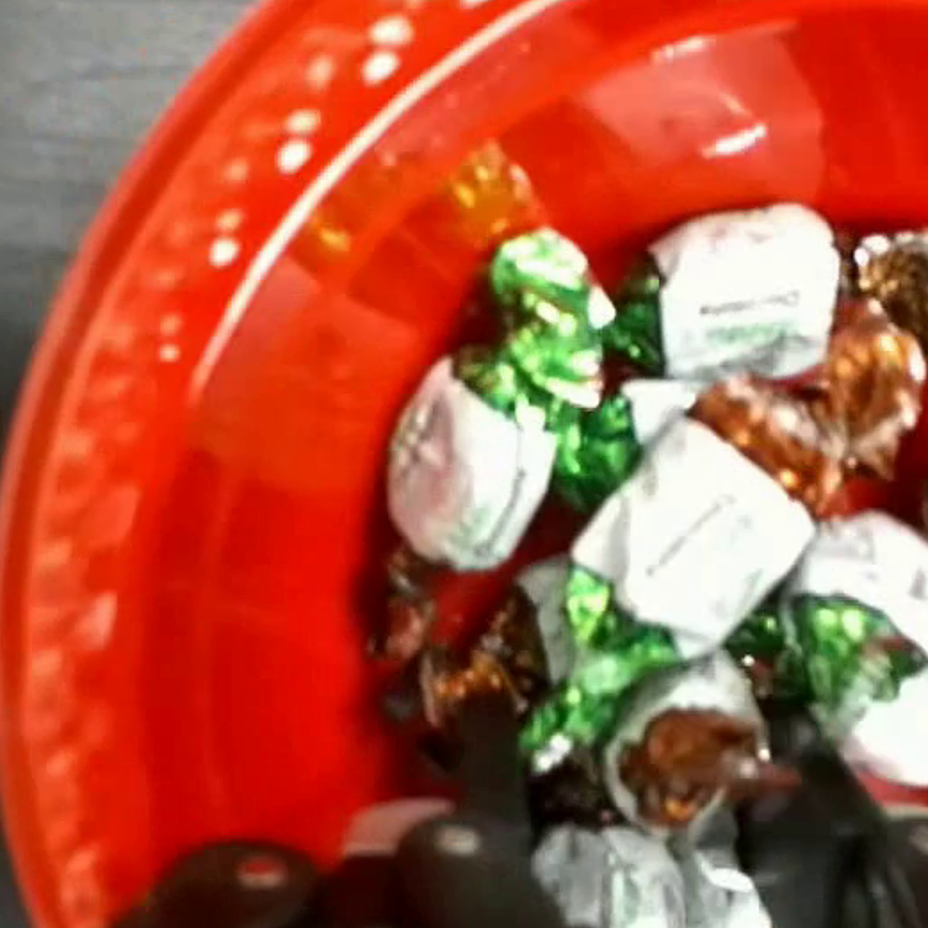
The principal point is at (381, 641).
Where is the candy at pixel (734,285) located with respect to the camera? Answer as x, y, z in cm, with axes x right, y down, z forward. (4.0, -4.0, 15.0)
